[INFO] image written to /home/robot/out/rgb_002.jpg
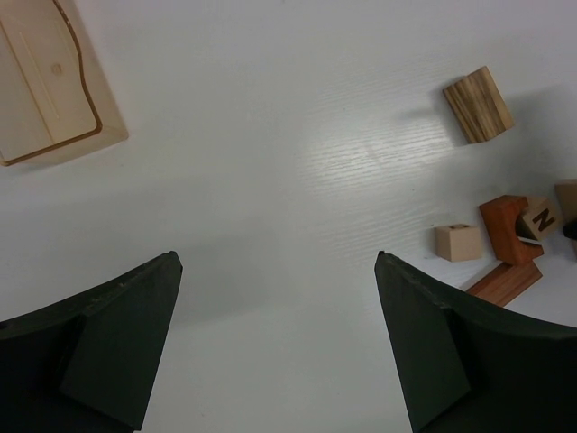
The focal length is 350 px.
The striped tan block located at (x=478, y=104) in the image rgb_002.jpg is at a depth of 12.2 inches.
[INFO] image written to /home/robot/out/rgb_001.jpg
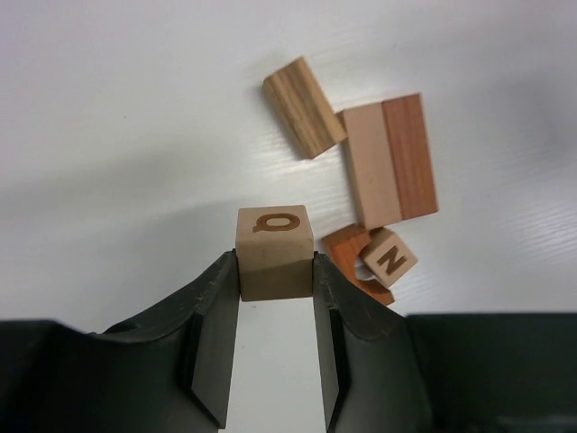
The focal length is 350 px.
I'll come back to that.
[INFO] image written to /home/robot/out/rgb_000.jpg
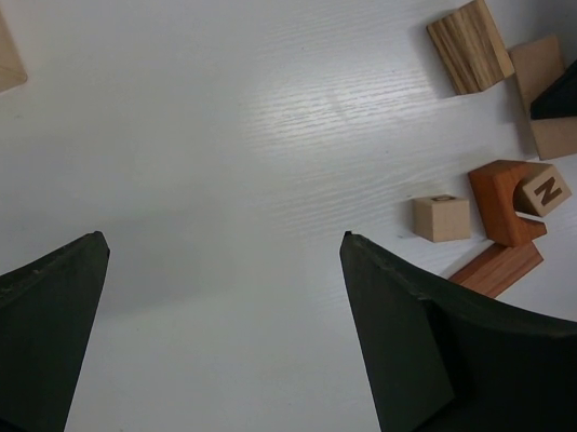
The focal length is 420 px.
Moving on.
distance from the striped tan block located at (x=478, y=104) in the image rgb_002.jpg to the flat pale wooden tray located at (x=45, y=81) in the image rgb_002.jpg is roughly 15.0 inches
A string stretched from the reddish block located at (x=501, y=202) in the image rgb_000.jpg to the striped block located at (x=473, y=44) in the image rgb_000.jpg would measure 4.6 inches.
